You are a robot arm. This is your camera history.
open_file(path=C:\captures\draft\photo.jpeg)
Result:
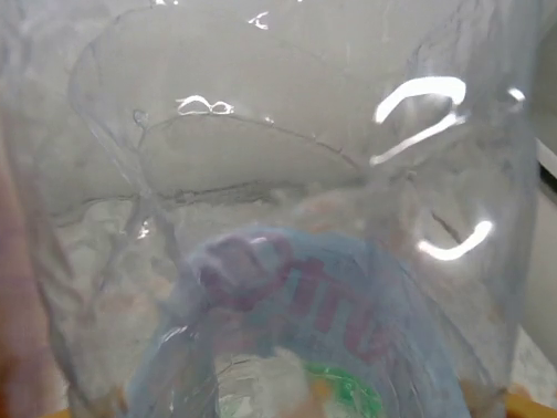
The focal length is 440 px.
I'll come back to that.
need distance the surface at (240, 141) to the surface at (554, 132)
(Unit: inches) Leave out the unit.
29.3

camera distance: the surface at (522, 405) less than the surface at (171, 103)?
Yep.

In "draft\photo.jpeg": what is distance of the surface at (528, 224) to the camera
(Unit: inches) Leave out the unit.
30.8

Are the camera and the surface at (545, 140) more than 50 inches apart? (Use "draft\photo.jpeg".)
Nope.

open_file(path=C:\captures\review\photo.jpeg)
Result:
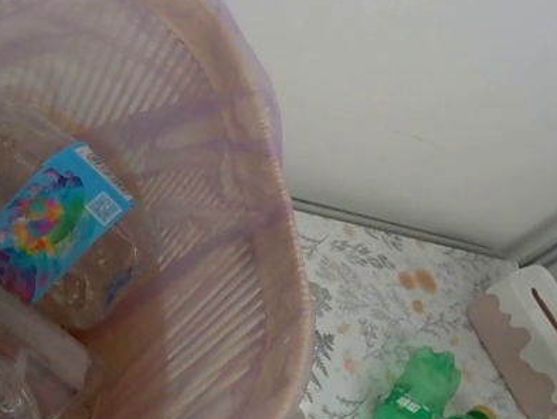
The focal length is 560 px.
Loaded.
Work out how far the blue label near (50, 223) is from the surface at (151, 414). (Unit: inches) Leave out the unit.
3.7

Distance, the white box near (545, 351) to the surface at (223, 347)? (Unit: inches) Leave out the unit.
23.4

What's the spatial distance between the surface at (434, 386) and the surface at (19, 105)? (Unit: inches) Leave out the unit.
18.2

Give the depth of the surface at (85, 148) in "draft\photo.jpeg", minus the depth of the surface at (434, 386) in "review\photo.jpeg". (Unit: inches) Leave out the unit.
-11.5

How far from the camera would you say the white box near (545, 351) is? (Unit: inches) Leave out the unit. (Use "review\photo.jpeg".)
26.5

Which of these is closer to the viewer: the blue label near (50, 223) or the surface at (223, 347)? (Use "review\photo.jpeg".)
surface at (223, 347)

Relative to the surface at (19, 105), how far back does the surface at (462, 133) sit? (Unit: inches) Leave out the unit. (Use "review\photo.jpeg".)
17.4

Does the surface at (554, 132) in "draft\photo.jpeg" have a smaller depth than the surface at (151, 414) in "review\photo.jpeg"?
Nope.

